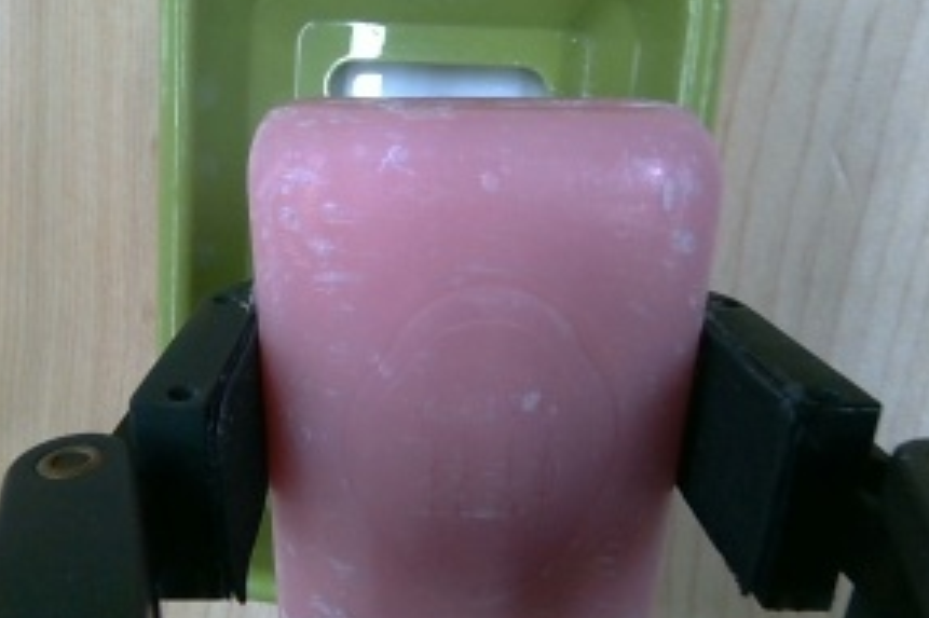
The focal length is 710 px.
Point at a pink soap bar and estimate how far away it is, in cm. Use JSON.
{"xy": [483, 234], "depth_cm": 6.5}
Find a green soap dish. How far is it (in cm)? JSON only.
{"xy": [302, 14], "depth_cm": 14.5}
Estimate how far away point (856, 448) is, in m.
0.063
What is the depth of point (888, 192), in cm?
13.8
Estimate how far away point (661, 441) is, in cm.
7.3
